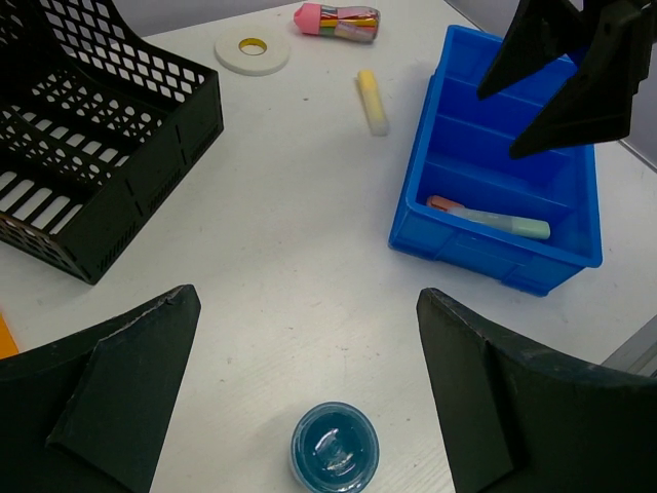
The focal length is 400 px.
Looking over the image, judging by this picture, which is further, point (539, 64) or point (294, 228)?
point (294, 228)

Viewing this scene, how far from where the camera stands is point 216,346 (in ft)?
1.261

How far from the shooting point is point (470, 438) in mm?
97

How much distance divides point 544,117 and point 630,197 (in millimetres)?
371

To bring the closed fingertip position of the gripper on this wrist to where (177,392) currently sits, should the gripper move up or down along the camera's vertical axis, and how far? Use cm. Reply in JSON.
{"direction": "down", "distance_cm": 3.0}

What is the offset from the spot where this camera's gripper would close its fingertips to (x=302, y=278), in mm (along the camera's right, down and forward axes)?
(-14, 13, 281)

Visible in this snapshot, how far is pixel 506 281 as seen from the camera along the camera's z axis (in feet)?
1.486

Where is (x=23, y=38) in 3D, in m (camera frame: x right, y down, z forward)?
(-0.363, -0.258, 0.487)

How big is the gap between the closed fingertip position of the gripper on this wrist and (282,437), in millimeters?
252

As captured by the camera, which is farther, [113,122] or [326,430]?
[113,122]

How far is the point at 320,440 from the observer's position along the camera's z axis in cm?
28.8

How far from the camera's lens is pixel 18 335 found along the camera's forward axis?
0.367 m

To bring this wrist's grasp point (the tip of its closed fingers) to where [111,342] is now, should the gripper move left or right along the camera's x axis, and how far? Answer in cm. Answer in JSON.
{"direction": "left", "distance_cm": 4.3}

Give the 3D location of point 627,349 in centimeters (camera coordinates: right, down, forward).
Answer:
(33.6, 10.9, 43.6)

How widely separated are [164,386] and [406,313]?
1.099 ft

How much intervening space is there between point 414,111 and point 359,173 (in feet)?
0.506

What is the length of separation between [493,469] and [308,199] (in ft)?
1.365

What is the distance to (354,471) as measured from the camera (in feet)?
0.920

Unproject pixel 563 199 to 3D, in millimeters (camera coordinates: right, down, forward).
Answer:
(289, -61, 476)

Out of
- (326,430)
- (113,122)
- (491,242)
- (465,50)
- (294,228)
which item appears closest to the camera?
(326,430)

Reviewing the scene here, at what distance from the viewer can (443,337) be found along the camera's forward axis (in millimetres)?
119

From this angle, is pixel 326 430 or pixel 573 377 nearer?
pixel 573 377

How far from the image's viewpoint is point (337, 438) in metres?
0.290

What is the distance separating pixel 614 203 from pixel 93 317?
0.651 m

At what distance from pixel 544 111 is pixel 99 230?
38.7 centimetres

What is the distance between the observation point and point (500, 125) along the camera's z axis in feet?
1.886

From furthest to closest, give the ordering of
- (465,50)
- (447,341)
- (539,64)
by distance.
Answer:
1. (465,50)
2. (539,64)
3. (447,341)
